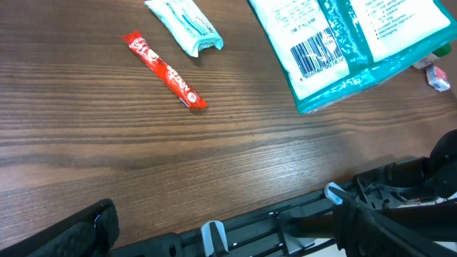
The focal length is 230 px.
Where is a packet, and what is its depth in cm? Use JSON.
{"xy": [184, 92], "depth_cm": 32.9}
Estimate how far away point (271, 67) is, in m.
0.445
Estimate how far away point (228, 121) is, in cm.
35.8
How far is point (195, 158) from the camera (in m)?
0.314
